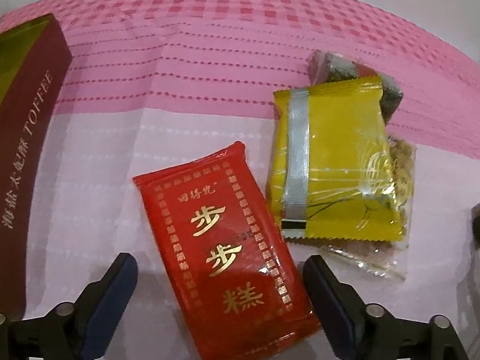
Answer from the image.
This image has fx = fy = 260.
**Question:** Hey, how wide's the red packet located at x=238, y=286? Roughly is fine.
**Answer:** Approximately 0.05 m

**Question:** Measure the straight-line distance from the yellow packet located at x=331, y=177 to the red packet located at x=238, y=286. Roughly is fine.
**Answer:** Approximately 0.07 m

